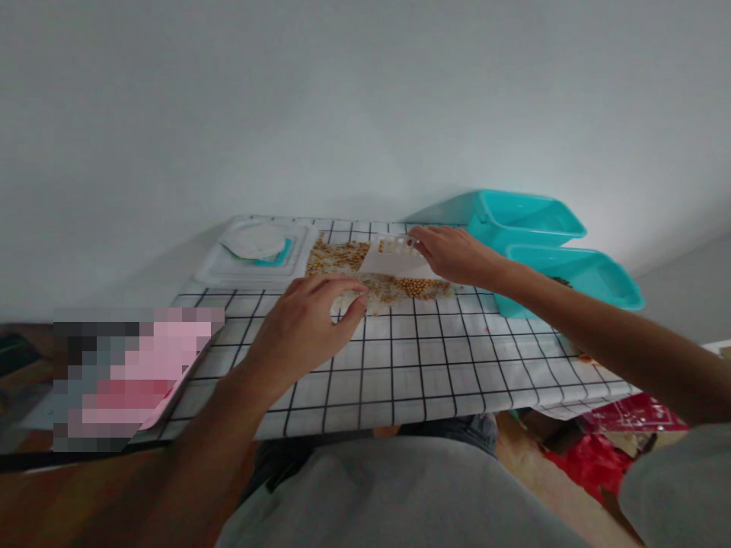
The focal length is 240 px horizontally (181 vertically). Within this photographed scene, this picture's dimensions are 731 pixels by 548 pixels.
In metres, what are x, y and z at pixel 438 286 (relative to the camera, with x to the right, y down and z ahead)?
(0.123, 0.027, 0.391)

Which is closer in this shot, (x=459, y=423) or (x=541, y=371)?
(x=541, y=371)

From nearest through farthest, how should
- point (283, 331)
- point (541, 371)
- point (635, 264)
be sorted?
point (283, 331) < point (541, 371) < point (635, 264)

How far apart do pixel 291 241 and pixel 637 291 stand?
0.561 metres

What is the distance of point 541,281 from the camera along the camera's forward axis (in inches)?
7.84

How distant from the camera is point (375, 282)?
391 mm

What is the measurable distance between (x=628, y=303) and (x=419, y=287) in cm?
31.3

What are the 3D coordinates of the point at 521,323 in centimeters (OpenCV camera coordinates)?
(24.9, 10.7, 34.2)

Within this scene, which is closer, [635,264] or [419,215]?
[419,215]

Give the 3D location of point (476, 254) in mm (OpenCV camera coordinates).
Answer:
(117, -27, 238)

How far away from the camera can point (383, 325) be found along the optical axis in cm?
35.9

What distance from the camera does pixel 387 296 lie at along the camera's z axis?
386mm

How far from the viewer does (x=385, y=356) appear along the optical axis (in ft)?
1.070

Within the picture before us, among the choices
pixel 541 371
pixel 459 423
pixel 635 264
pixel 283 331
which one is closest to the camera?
pixel 283 331

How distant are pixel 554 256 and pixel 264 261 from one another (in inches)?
19.65

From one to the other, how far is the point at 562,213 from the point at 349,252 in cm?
41.1

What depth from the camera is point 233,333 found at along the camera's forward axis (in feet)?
1.180

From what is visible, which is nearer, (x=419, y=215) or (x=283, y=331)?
(x=283, y=331)

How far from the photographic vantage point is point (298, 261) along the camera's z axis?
433 mm

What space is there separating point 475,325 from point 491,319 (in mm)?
31

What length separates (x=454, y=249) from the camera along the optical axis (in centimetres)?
24.9

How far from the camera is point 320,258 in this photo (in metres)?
0.427

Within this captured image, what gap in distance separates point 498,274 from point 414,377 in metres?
0.208
